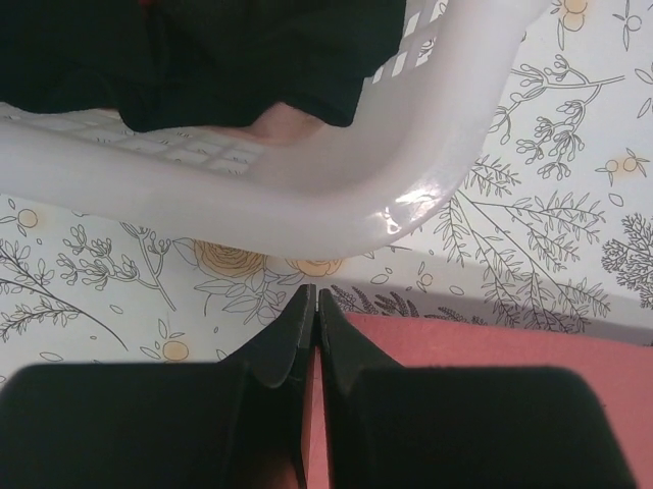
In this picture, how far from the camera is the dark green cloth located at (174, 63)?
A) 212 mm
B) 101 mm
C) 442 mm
B)
